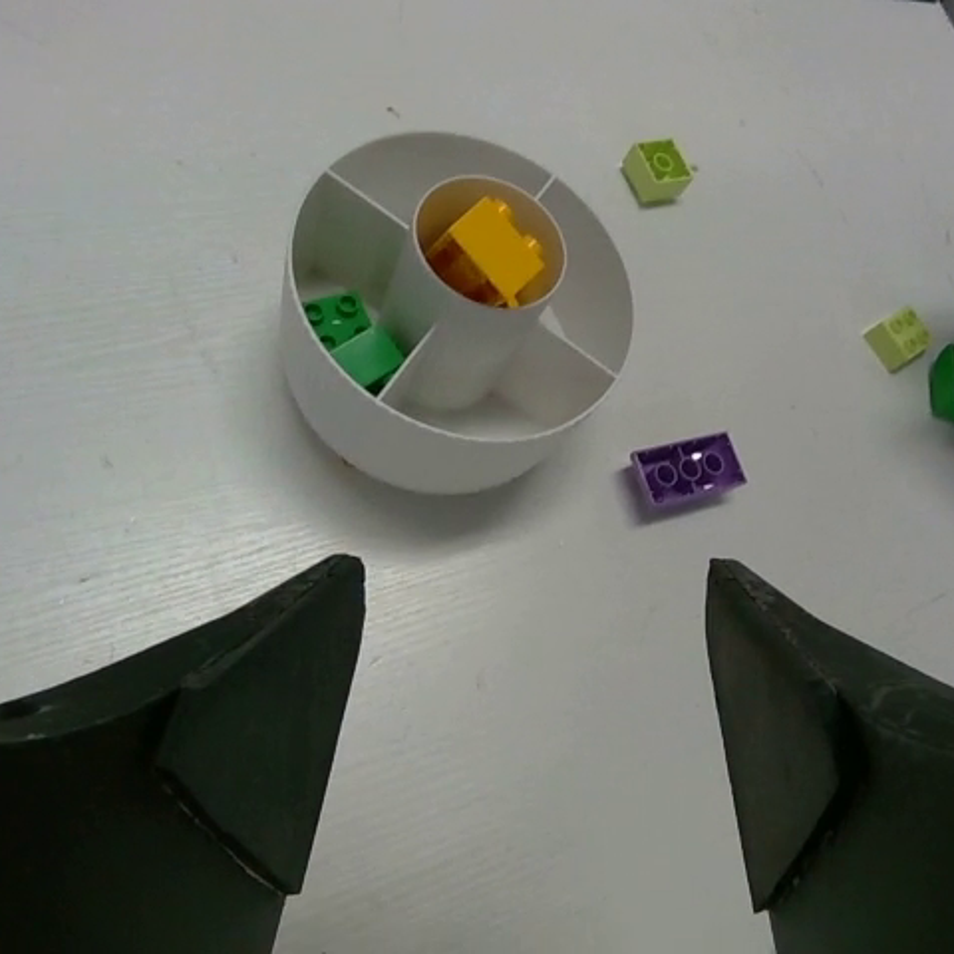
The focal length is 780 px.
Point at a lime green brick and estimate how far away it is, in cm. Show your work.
Pixel: (899, 338)
Edges: (877, 353), (921, 324)
Size in the image = sqrt((921 - 877)^2 + (353 - 324)^2) = 53 px
Actual size: about 3.8 cm
Depth = focal length * actual size / size in the image = 780 * 3.8 / 53 = 55.9 cm
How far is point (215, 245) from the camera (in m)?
0.387
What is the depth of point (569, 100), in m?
0.512
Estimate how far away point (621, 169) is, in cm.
50.9
